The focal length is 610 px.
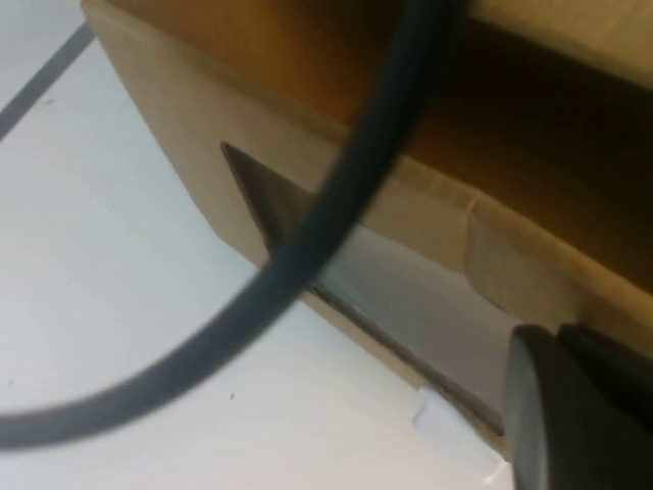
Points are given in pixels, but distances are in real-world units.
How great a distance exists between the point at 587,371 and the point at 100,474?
0.382 m

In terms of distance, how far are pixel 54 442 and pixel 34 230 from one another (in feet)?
0.620

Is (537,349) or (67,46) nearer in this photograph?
(537,349)

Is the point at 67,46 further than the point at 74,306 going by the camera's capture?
Yes

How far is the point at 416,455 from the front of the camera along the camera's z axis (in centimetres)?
36.9

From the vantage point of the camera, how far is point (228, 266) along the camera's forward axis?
46.5 cm

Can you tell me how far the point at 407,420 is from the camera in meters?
0.381

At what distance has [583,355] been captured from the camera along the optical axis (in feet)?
0.303

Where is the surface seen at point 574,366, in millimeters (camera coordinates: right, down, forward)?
(35, 16, 85)

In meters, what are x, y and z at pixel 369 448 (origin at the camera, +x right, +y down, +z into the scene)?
(0.031, 0.120, 0.377)

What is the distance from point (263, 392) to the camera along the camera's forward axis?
408 mm

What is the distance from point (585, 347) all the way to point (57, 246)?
0.483 metres

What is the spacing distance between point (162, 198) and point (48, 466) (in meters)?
0.217

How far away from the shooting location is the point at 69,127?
0.577 m

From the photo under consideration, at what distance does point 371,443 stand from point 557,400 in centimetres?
32.4

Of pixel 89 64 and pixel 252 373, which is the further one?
pixel 89 64

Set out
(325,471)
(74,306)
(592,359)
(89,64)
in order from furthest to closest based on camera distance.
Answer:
1. (89,64)
2. (74,306)
3. (325,471)
4. (592,359)

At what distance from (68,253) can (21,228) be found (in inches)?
2.29

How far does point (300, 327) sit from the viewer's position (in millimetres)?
427

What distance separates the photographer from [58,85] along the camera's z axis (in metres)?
0.611

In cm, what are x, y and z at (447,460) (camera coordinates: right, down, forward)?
(7.6, 12.3, 36.4)

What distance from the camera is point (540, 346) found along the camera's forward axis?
0.314ft

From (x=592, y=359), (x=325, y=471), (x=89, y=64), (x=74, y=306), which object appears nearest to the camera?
(x=592, y=359)
